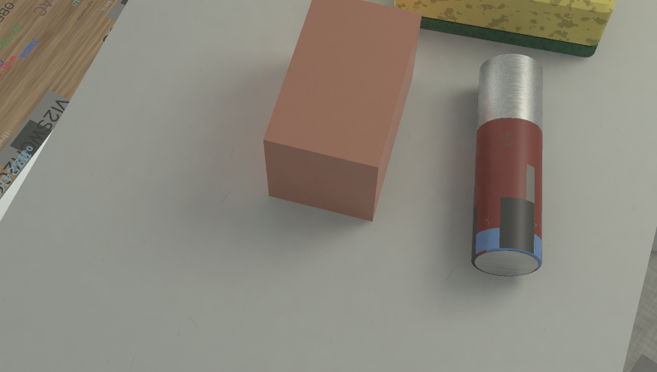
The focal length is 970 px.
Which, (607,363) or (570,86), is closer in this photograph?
(607,363)

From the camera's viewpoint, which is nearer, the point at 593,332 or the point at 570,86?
the point at 593,332

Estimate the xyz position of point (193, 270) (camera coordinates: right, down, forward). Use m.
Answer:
(-0.042, 0.026, 0.304)

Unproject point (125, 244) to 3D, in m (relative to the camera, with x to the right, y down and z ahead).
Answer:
(-0.064, 0.018, 0.308)

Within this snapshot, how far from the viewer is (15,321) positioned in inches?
11.65

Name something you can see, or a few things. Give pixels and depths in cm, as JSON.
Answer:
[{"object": "block", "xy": [342, 106], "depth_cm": 28.9}, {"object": "battery", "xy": [508, 167], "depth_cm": 29.8}]

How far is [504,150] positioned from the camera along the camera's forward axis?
30.1 cm

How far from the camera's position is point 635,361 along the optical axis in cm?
74.9

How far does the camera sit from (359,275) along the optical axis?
0.30 metres

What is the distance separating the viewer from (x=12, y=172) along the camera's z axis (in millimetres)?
1715

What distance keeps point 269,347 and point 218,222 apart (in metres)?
0.04

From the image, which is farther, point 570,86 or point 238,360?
point 570,86

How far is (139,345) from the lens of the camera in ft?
0.96

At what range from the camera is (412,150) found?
0.32m

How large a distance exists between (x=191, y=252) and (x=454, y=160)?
9.1 centimetres

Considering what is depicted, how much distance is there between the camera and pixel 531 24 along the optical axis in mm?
331

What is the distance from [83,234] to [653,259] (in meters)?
0.59
